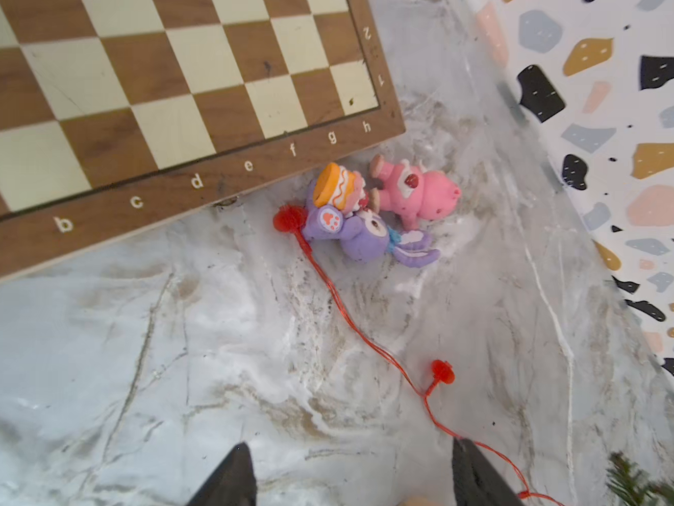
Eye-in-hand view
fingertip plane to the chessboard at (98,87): 9 cm.
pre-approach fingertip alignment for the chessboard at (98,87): Left 10 cm, up 9 cm.
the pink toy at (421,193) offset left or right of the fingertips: Right 4 cm.
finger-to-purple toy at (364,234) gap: 12 cm.
